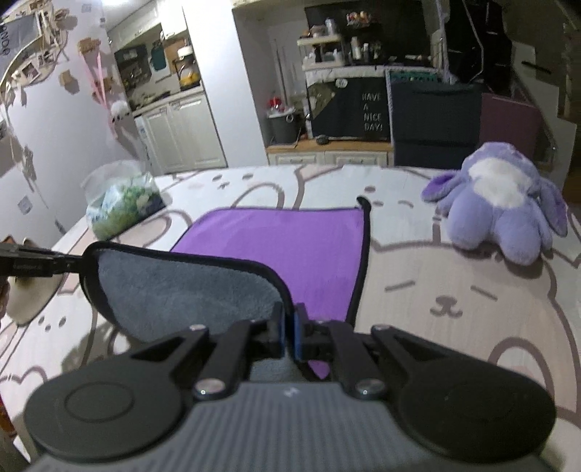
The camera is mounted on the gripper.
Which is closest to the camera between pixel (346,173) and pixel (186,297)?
Pixel (186,297).
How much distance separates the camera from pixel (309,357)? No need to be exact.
91mm.
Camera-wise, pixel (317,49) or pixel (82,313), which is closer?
Pixel (82,313).
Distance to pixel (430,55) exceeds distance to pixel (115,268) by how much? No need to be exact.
1273mm.
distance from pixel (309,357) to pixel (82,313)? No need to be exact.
420mm.
